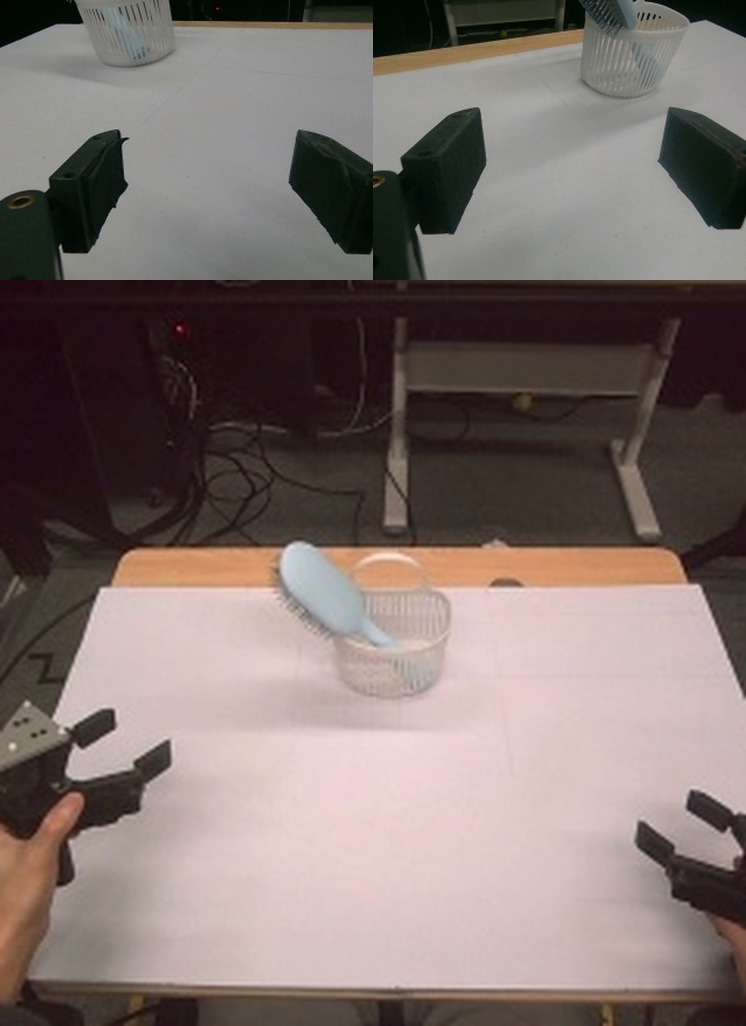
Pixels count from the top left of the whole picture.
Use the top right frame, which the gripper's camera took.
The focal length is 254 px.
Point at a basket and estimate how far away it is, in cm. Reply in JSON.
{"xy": [633, 54], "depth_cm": 30.0}
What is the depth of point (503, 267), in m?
0.178
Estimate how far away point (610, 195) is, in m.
0.233
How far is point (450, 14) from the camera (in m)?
1.438
